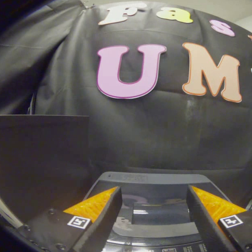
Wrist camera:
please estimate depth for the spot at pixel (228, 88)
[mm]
That's 475 millimetres.
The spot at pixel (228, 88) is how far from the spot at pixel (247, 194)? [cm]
82.4 centimetres or so.
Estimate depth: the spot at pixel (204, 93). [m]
Depth: 0.489 metres.
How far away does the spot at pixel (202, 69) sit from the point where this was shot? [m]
About 0.481 metres.
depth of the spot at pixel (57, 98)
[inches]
Maybe 21.9 inches.
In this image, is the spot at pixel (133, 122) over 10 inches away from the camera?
yep
